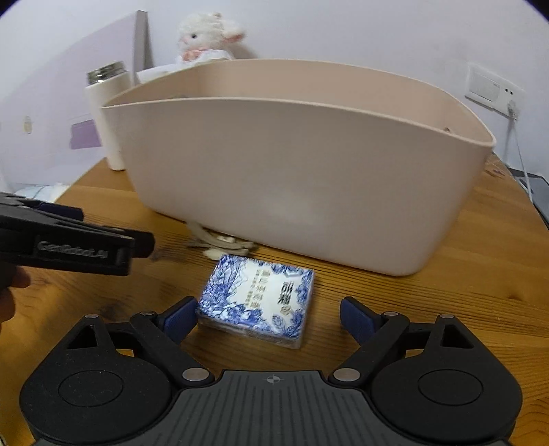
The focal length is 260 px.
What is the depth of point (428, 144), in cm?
9.4
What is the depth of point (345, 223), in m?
0.150
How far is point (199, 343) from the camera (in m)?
0.150
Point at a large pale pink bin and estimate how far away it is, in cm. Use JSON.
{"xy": [292, 178], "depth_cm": 13.8}
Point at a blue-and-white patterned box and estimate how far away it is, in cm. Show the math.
Position in the image: (257, 302)
Endpoints: (204, 288), (308, 310)
Size in the image = sqrt((308 - 204)^2 + (310 - 288)^2) = 106 px
Actual size: about 6.5 cm
Distance = focal length * actual size / size in the image = 260 * 6.5 / 106 = 15.9 cm
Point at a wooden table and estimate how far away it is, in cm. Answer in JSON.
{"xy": [463, 292], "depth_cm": 16.6}
